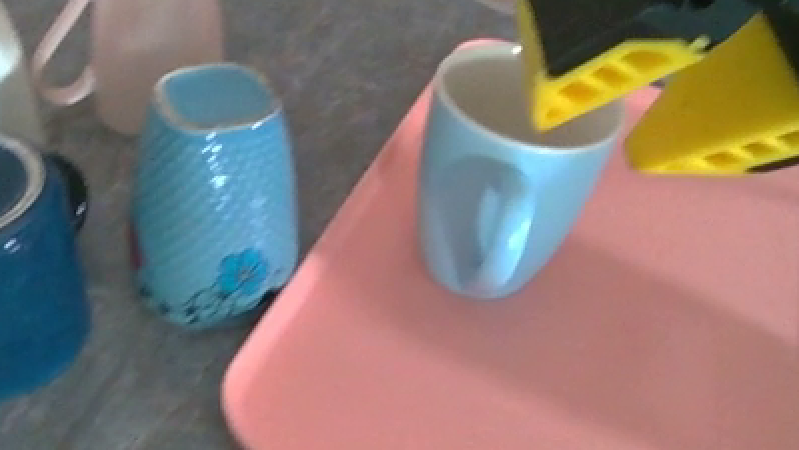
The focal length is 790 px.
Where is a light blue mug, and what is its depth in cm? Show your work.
Position in the image: (214, 201)
Opposite edges: (213, 65), (213, 325)
Size in pixels = 325 - 65 = 260 px
True size ≈ 11.7 cm
Distance = focal length * true size / size in pixels = 790 * 11.7 / 260 = 35.5 cm
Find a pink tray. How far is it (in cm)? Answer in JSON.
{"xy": [678, 391], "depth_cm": 36.5}
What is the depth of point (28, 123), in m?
0.396
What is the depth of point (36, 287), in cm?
31.0
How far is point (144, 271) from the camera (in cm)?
36.6
